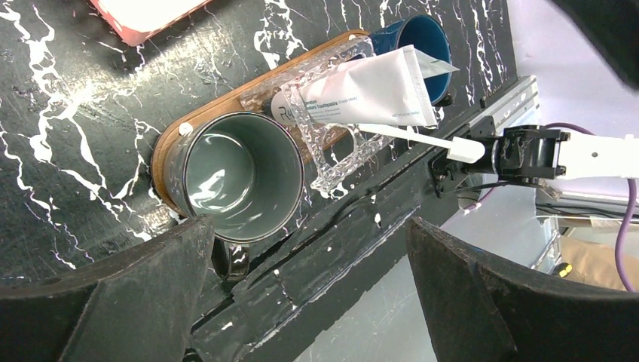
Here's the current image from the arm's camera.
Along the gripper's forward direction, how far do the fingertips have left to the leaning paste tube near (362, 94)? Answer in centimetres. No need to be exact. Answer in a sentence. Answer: The leaning paste tube near (362, 94) is 10 cm ahead.
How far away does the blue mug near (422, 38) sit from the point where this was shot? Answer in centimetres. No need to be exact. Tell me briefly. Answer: Somewhere near 35 cm.
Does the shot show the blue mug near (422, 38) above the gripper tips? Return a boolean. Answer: True.
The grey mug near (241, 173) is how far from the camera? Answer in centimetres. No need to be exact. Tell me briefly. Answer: 30 cm or so.
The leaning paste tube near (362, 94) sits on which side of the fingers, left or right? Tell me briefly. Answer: Right.
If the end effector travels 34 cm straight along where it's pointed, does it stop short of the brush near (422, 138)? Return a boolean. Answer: false
